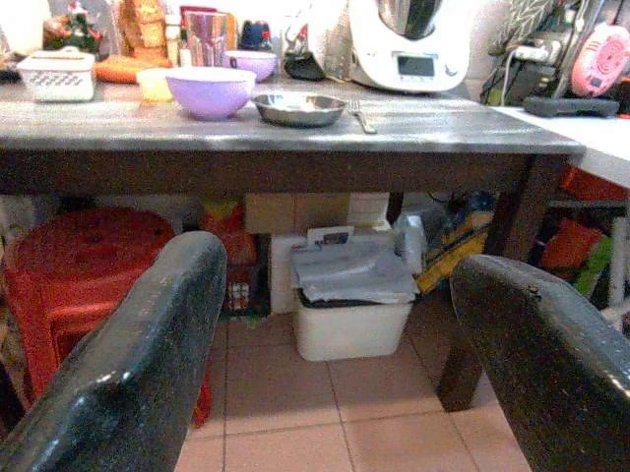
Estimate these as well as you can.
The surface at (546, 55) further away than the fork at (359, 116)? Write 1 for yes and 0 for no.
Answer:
1
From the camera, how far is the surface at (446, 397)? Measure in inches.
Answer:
40.3
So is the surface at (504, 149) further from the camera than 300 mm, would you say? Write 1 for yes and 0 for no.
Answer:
1
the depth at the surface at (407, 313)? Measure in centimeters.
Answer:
110.5
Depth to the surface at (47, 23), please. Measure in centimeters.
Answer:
87.9
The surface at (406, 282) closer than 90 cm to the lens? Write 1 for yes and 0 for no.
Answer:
0
